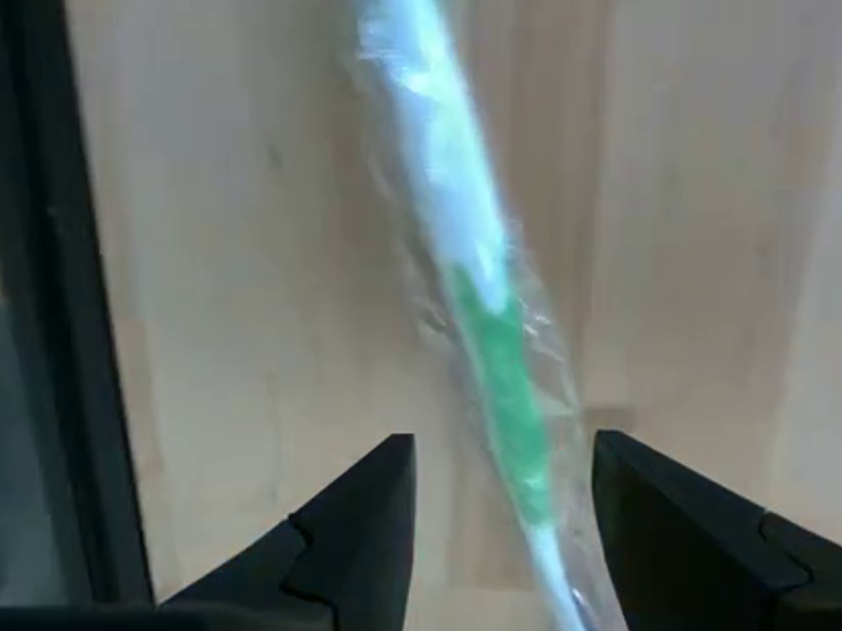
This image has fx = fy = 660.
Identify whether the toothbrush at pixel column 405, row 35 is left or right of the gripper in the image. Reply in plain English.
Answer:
It's left for the toothbrush at pixel column 405, row 35.
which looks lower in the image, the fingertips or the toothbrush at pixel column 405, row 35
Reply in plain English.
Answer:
In the image, the fingertips appear lower than the toothbrush at pixel column 405, row 35.
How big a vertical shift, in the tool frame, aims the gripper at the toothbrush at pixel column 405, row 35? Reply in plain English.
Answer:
6.7 cm up relative to the gripper axis.
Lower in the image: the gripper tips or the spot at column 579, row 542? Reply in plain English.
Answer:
In the image, the spot at column 579, row 542 appears lower than the gripper tips.
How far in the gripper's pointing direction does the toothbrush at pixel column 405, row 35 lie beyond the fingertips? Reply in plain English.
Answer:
Roughly 3.2 cm.
